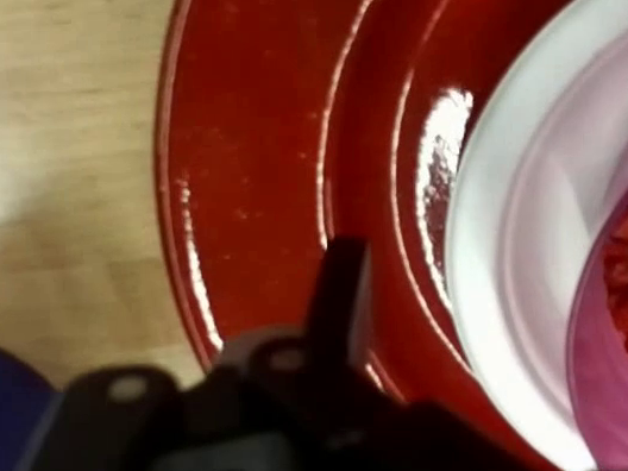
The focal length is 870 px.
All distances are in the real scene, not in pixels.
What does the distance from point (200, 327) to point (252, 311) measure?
0.041 ft

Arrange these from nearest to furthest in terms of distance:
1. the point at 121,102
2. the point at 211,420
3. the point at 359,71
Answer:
the point at 211,420, the point at 359,71, the point at 121,102

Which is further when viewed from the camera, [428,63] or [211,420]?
[428,63]

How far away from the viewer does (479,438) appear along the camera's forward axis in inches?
3.59

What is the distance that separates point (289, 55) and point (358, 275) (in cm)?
6.1

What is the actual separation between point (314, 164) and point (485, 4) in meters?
0.051

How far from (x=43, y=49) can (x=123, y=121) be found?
0.023 meters

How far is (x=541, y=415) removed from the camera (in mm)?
211

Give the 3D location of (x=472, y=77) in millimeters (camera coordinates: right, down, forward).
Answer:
(34, -34, 183)

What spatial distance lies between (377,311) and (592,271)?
5.4 cm

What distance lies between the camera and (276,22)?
17.7cm

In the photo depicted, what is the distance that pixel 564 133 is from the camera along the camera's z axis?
0.589 ft

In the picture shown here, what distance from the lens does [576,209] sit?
18.8cm

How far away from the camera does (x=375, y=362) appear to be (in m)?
0.212

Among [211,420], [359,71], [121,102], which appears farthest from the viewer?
[121,102]

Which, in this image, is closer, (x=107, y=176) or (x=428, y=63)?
(x=428, y=63)

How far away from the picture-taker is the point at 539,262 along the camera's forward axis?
19.5 cm

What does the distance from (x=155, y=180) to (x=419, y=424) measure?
11.6cm

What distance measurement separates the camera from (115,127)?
21.1 cm

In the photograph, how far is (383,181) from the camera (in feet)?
0.648

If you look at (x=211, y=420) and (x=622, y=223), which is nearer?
(x=211, y=420)

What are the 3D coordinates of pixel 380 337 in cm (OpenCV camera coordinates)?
(1.6, 2.4, 21.2)

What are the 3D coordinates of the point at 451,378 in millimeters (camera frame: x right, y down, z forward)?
(34, 36, 217)
